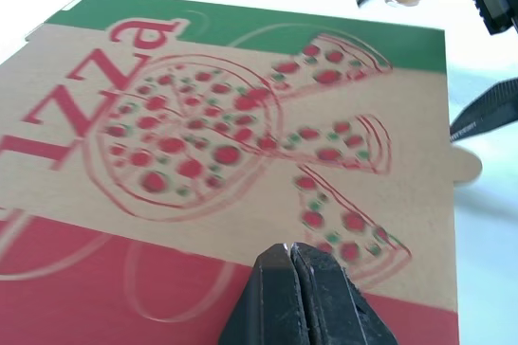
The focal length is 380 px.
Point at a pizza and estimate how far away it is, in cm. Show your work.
Location: (337, 228)
Endpoints: (299, 195), (391, 274)
Size in pixels = √((391 - 299)² + (274 - 195)²) = 121 px
Actual size ≈ 4.0 cm
Distance = focal length · actual size / size in pixels = 380 · 4.0 / 121 = 12.6 cm
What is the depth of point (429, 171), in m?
0.134
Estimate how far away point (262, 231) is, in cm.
11.9
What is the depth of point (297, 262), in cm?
8.6
